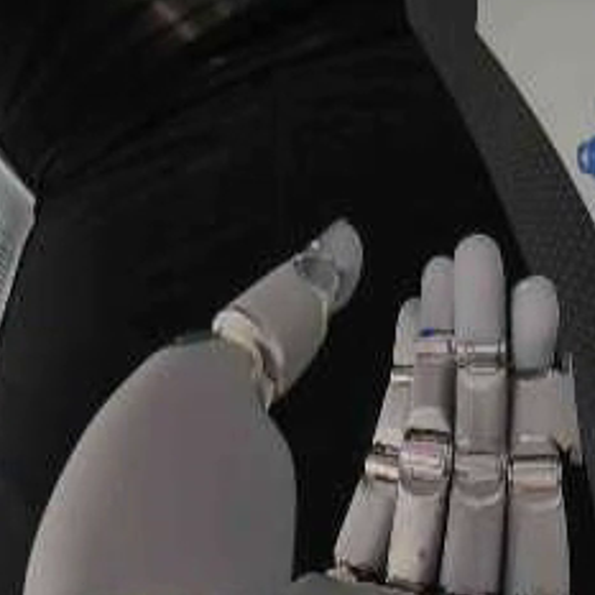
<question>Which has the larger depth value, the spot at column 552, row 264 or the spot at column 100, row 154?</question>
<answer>spot at column 100, row 154</answer>
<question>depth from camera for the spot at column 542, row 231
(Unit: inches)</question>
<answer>11.3</answer>
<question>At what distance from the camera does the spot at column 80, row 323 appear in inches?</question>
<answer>42.5</answer>
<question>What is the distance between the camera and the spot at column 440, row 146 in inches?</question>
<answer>35.7</answer>
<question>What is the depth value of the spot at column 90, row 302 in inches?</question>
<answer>43.2</answer>
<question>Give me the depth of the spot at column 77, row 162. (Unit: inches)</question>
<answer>56.7</answer>
